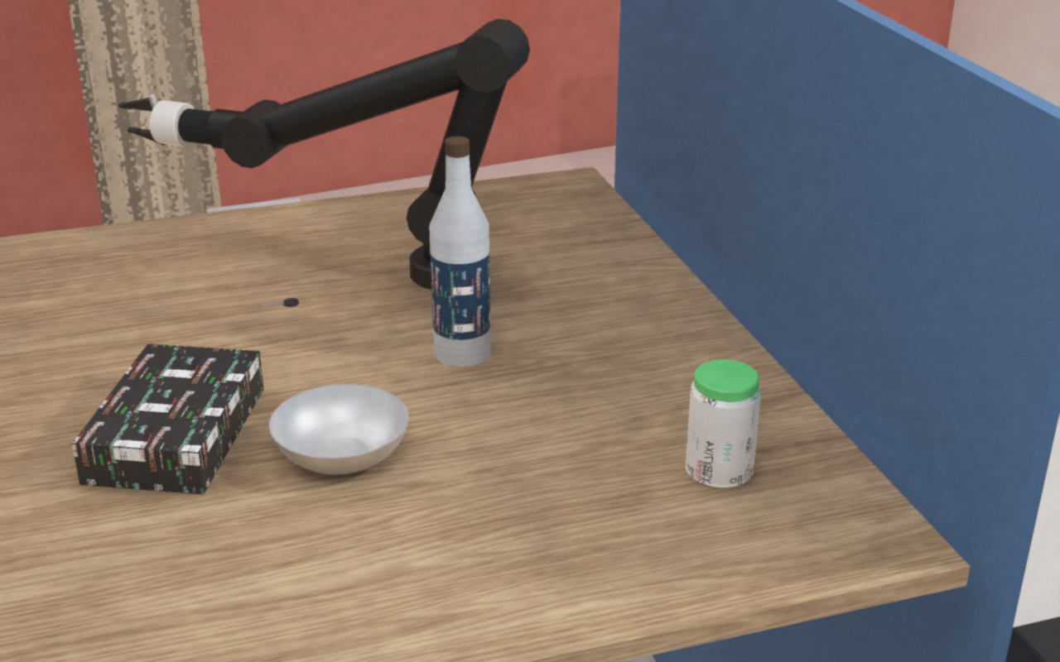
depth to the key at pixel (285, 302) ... 1.98 metres
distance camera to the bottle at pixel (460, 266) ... 1.75 metres
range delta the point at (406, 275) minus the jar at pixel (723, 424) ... 0.52 metres
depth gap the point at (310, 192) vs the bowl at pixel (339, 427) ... 2.94 metres
